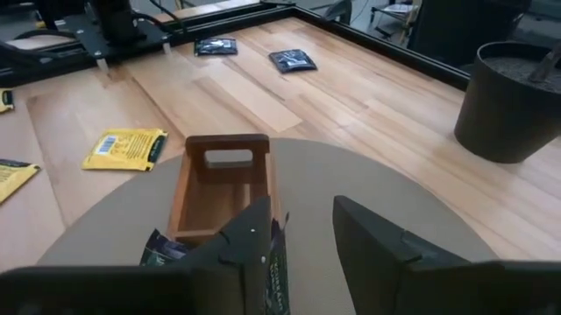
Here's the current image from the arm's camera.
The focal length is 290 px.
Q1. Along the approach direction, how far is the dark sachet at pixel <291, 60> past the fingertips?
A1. 40.6 centimetres

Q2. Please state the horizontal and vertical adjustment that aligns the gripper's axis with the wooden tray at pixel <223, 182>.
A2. Left 6.2 centimetres / down 5.8 centimetres

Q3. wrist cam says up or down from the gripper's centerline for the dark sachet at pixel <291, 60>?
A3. Up

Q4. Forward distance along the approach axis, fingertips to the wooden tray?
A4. 14.5 centimetres

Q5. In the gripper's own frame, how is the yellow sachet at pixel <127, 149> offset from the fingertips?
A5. Left 17.6 centimetres / down 4.3 centimetres / forward 19.8 centimetres

